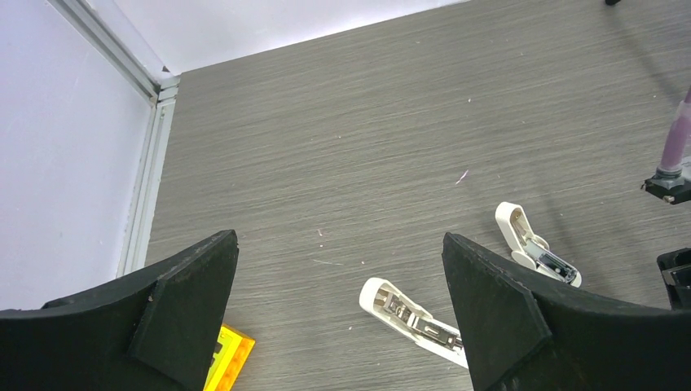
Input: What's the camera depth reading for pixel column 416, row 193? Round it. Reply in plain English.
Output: Roughly 43 cm.
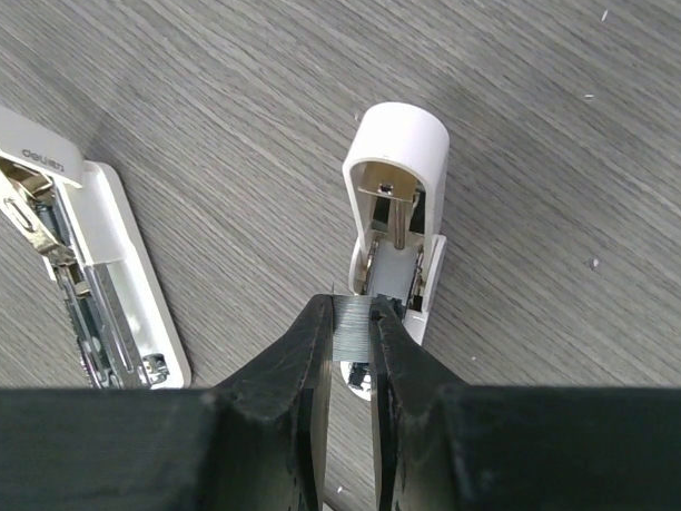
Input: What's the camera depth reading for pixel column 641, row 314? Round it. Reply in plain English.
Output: Roughly 15 cm.
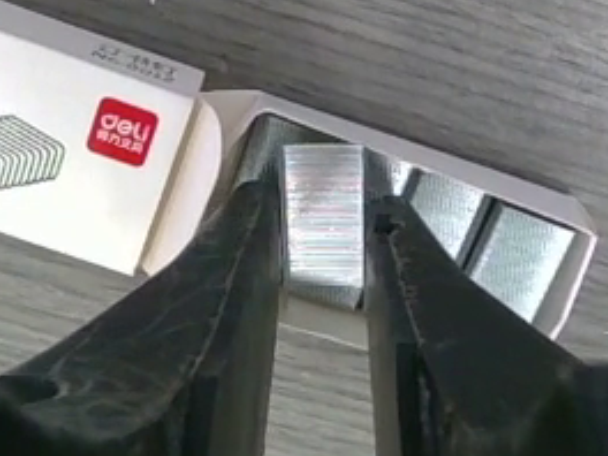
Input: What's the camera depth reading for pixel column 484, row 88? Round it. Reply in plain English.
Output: Roughly 15 cm.
